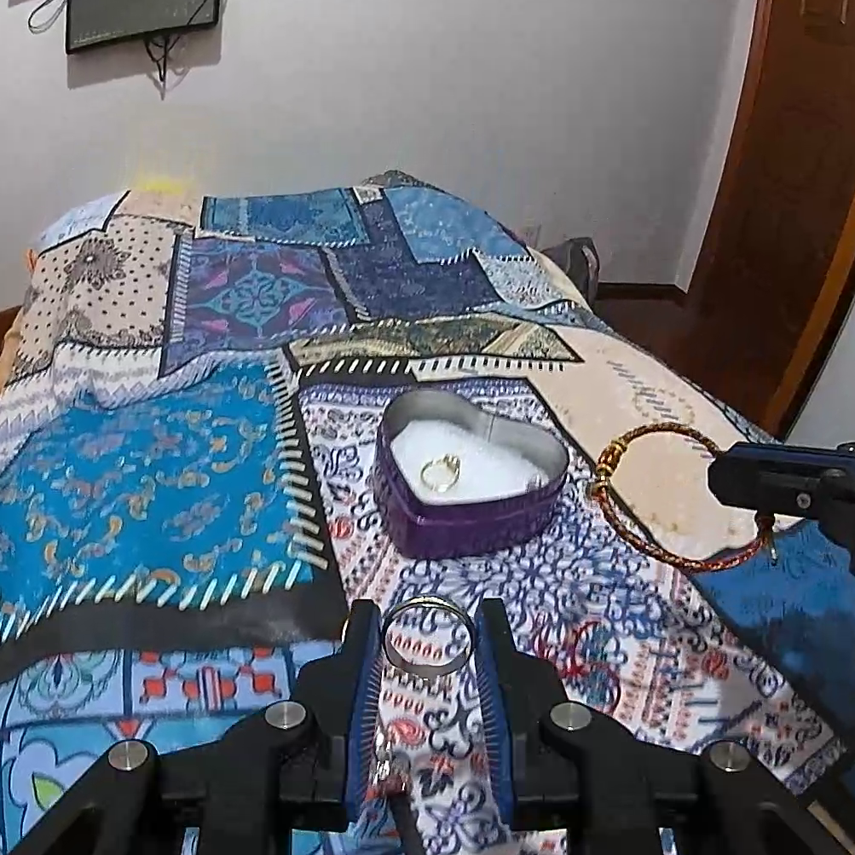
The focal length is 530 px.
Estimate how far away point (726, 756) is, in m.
0.064
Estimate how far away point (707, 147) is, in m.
1.614
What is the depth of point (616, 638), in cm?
21.2
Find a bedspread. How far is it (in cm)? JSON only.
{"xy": [157, 481], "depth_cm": 26.5}
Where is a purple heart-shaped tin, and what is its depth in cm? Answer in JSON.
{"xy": [519, 511], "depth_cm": 23.9}
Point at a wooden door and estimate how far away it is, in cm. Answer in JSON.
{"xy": [822, 148], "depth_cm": 114.9}
